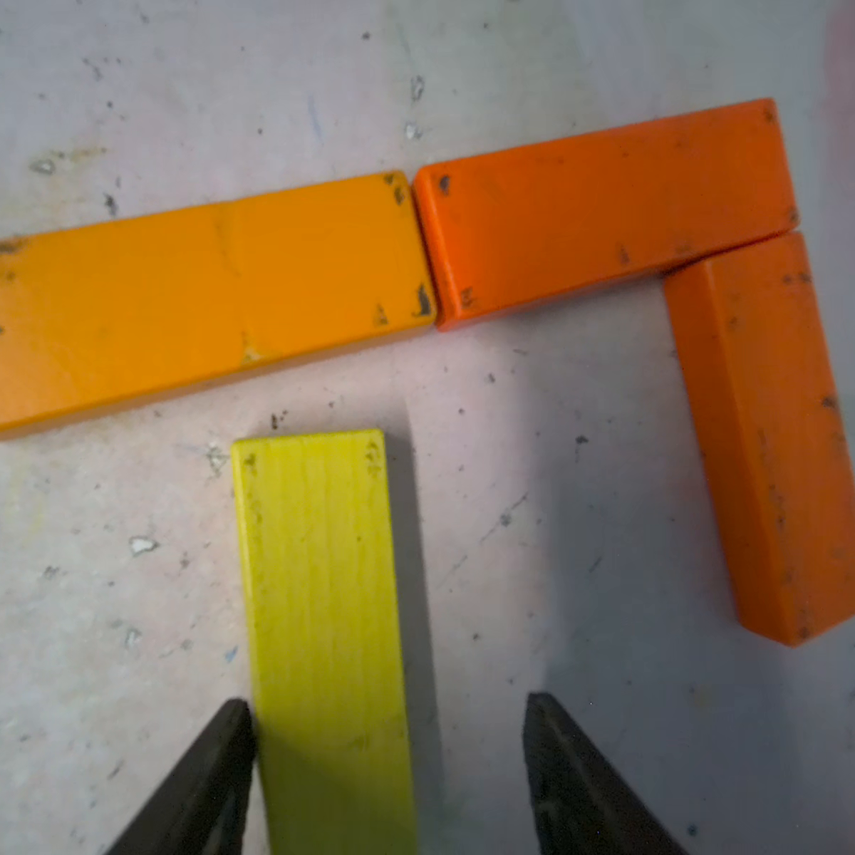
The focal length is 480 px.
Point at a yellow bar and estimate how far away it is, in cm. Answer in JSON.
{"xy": [322, 591], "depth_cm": 8.9}
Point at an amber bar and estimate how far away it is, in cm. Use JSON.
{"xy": [159, 310], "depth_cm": 8.5}
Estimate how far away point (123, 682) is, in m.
0.10
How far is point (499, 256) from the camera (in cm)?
9.8
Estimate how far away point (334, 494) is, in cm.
9.0
